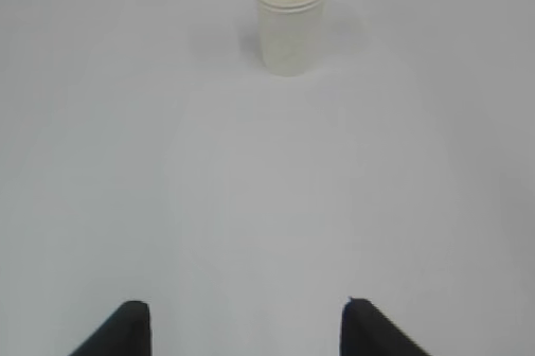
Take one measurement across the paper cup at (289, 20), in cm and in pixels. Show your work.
Real size ≈ 5.4 cm
Opposite edges: (259, 20), (318, 20)
Size in the image = 318 - 259 = 59 px
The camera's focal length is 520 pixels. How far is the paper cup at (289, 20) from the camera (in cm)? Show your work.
Depth = focal length × real size / size in the image = 520 × 5.4 / 59 = 47.6 cm
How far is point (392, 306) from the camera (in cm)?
36.1
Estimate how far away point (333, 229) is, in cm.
40.3
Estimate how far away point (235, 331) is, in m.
0.36
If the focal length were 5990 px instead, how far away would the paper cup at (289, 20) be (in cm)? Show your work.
Depth = focal length × real size / size in the image = 5990 × 5.4 / 59 = 548.2 cm
